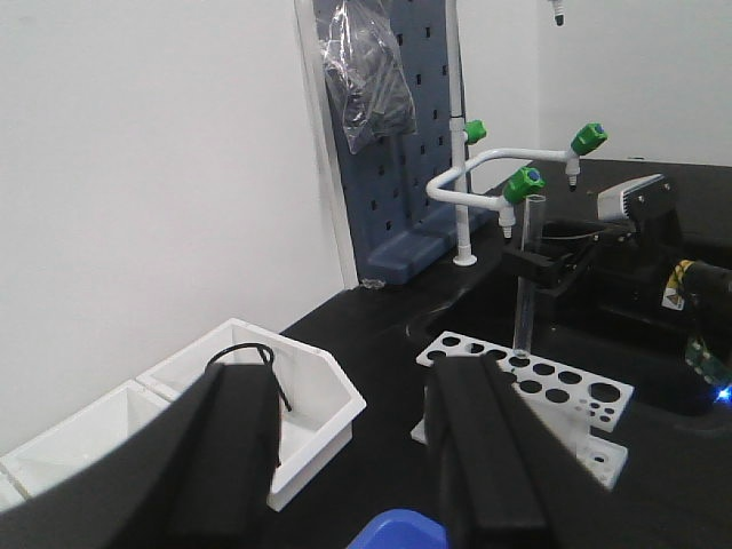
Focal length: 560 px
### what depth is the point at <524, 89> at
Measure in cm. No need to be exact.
153

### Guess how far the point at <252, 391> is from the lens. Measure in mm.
109

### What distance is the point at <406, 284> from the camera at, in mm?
1049

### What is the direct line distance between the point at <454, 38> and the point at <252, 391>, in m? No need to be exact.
0.98

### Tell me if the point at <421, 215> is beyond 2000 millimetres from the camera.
No.

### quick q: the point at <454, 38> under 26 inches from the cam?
No.

